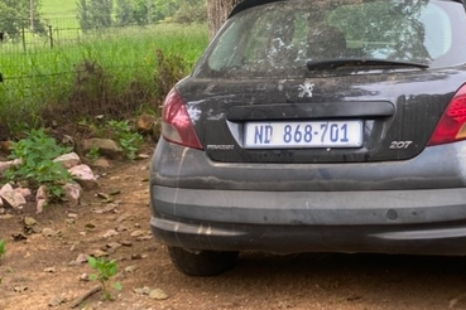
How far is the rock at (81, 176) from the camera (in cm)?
683.4
